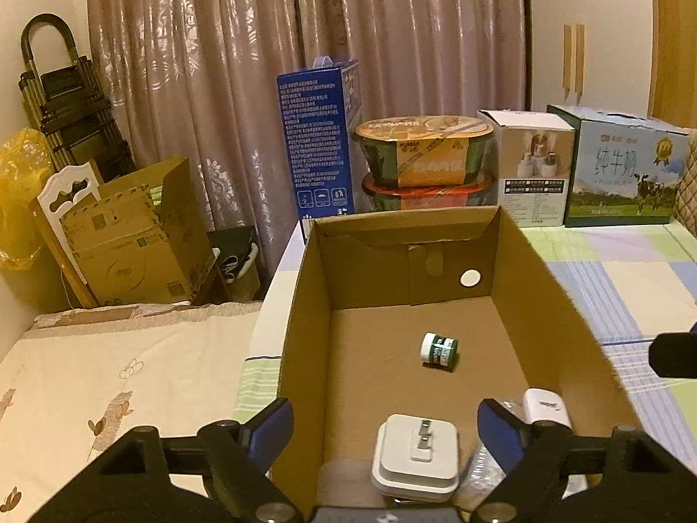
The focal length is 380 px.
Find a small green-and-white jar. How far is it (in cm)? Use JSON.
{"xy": [439, 350], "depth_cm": 37.7}
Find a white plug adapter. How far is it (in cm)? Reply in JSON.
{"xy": [415, 455], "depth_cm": 25.3}
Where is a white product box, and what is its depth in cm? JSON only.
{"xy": [534, 169], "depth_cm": 54.1}
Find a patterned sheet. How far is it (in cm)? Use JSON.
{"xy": [91, 376], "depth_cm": 77.3}
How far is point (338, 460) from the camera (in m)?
0.306
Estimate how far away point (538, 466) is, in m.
0.076
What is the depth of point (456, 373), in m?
0.385
